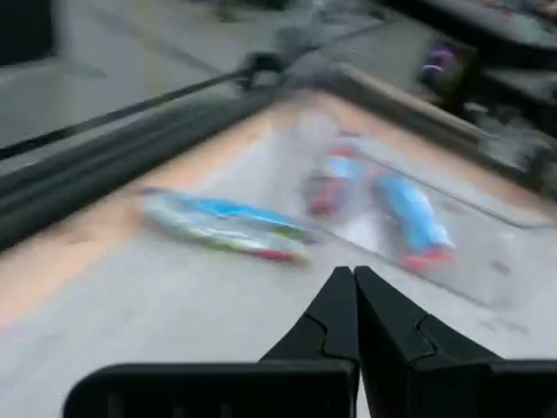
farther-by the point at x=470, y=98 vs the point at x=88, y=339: 26.4 inches
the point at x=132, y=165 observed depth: 12.2 inches
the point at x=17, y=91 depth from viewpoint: 81.3 inches
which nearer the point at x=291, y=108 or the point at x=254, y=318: the point at x=254, y=318
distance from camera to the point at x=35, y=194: 10.3 inches
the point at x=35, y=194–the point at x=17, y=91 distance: 88.0 inches
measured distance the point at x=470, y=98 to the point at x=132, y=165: 33.3 inches
